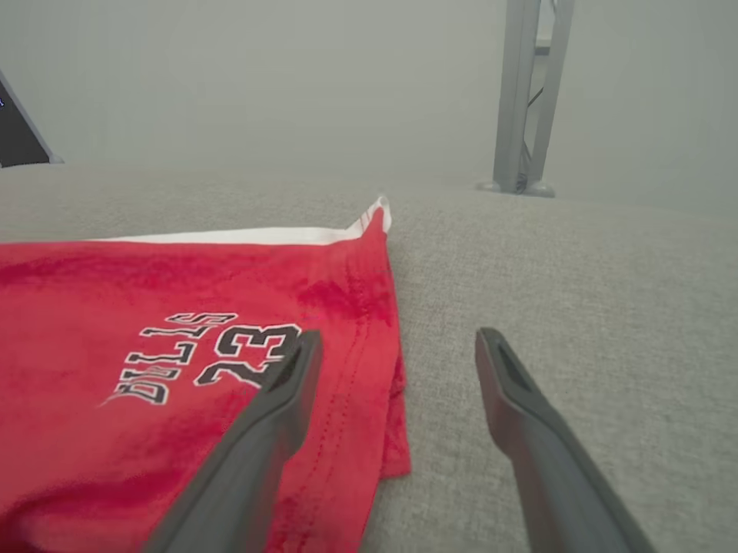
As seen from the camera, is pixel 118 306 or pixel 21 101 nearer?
pixel 118 306

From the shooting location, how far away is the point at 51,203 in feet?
1.056

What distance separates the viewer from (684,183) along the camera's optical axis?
1.502 ft

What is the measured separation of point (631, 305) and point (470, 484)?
0.109 metres

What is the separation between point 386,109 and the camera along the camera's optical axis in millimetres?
551

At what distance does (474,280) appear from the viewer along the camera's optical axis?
0.582 ft

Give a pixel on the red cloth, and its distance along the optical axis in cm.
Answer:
(56, 368), 14.1 cm

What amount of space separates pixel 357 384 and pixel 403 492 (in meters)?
0.037

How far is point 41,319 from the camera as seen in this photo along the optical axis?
16.3 cm

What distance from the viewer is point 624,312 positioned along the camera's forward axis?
15.1cm

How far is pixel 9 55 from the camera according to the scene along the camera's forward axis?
0.765 m

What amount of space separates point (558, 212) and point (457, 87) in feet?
1.095

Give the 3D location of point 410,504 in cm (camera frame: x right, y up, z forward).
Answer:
(1.1, -6.4, 10.0)

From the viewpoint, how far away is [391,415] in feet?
0.395

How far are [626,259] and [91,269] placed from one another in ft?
0.840

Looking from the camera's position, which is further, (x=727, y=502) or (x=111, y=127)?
(x=111, y=127)

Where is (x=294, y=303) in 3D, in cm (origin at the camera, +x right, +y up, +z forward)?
(-3.2, -1.2, 16.4)

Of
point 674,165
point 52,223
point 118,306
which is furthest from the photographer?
point 674,165
